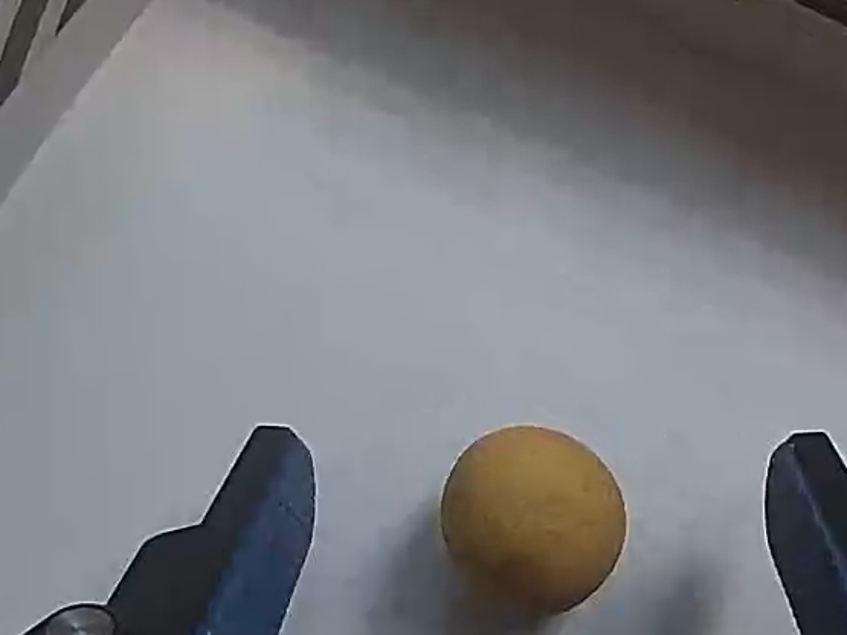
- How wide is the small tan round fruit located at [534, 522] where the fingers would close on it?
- 24 millimeters
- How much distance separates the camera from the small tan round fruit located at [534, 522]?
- 112 millimeters
